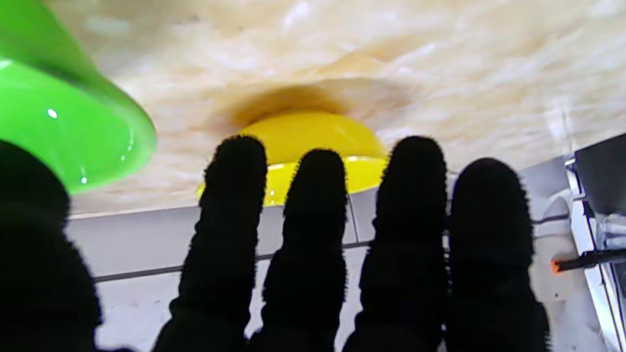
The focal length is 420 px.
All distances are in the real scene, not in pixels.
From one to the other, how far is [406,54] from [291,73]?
62 millimetres

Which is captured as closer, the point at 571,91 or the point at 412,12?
the point at 412,12

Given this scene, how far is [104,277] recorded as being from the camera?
0.608 metres

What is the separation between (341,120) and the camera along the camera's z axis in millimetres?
269

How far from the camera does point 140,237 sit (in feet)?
2.049

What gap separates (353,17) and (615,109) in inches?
12.93

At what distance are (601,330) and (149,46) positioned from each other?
2.592 ft

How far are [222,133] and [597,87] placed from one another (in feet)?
0.938

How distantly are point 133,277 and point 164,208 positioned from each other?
0.398ft

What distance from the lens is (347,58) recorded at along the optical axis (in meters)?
0.225

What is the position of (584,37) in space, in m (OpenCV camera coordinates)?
(0.150, -0.077, 0.239)

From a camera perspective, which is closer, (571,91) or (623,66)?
(623,66)

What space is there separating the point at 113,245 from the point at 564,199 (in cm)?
73.3

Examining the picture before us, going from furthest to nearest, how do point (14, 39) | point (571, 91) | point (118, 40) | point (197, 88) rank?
point (571, 91) → point (197, 88) → point (118, 40) → point (14, 39)

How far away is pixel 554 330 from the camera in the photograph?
27.00 inches

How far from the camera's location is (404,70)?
250 mm

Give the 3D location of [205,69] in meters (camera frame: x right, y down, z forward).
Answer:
(-0.055, -0.054, 0.215)

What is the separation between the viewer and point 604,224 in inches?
48.74

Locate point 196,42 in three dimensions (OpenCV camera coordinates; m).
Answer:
(-0.053, -0.060, 0.191)

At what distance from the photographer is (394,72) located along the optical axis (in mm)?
251

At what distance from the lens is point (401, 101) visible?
298 mm

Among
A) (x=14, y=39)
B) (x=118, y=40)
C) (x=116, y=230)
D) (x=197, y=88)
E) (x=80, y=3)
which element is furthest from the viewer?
(x=116, y=230)

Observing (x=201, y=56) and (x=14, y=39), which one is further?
(x=201, y=56)
